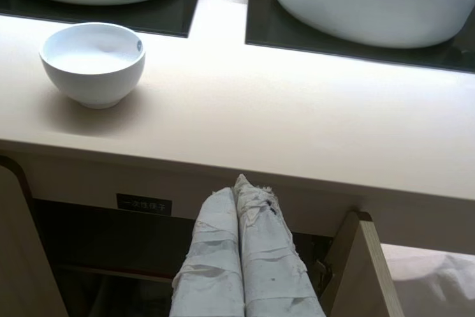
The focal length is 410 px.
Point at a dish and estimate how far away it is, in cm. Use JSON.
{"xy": [92, 63], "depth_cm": 49.6}
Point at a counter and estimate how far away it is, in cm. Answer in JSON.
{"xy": [239, 118], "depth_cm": 48.3}
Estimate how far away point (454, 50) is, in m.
0.622
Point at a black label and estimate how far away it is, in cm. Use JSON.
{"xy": [143, 204], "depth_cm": 49.4}
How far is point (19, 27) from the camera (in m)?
0.576
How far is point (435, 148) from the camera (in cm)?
47.4
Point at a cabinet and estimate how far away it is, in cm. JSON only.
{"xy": [105, 289], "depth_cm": 108.6}
